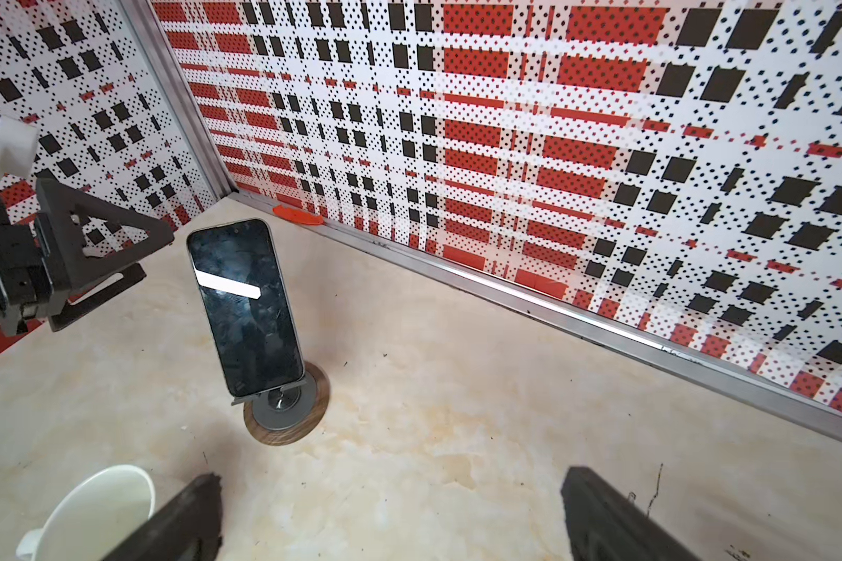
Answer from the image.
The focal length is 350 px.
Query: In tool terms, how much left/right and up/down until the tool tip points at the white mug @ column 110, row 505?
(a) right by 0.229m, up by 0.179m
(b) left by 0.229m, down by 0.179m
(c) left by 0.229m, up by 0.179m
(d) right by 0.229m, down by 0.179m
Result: b
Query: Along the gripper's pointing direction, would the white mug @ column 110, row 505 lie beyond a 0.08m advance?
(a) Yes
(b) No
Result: a
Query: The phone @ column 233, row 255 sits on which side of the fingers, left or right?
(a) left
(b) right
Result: a
